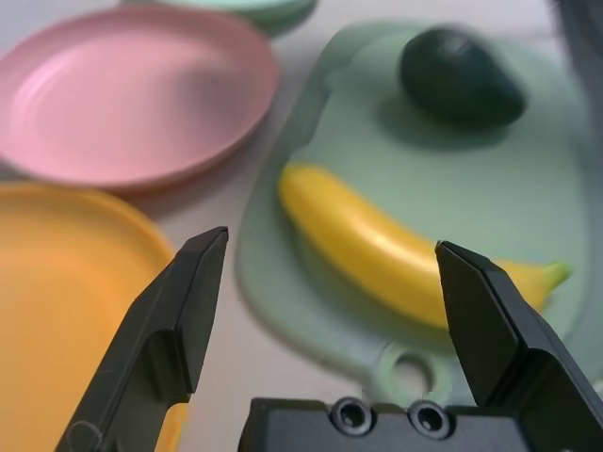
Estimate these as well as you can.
**what length is the dark green avocado at (x=450, y=75)
Report lengths in centimetres.**
8.5 centimeters.

**Next: the round yellow plate at (x=80, y=253) or the dark green avocado at (x=450, y=75), which is closer to the camera?**
The round yellow plate.

**If I'm looking through this camera, how far away is the banana at (x=390, y=261), in centimetres?**
17.1 centimeters.

